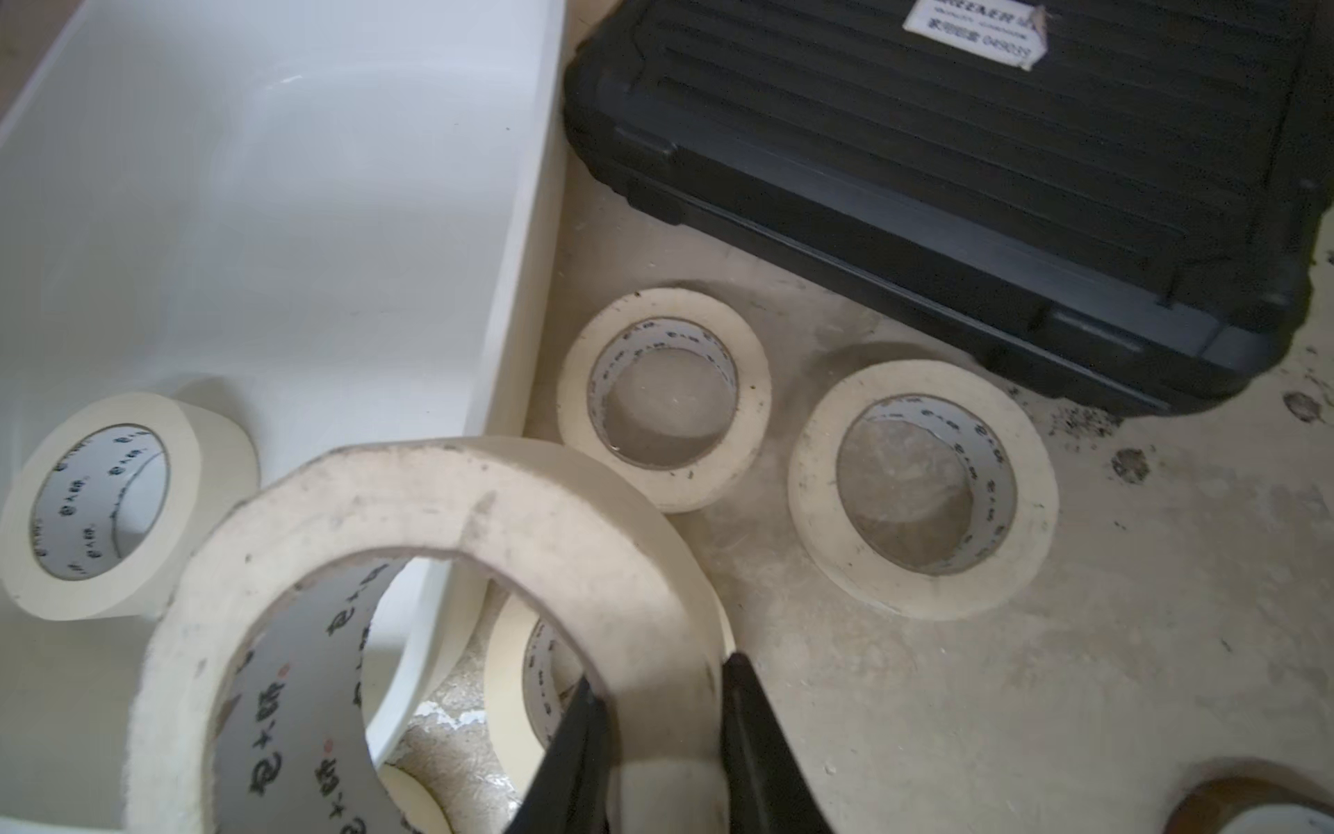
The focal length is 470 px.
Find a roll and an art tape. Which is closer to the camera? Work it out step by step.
Roll: pixel (919, 392), depth: about 23.6 cm
Art tape: pixel (650, 320), depth: about 26.1 cm
Compare the depths: 23.6 < 26.1
Closer to the camera: roll
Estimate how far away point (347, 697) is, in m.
0.120
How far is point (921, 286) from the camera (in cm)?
23.8
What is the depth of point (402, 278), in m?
0.323
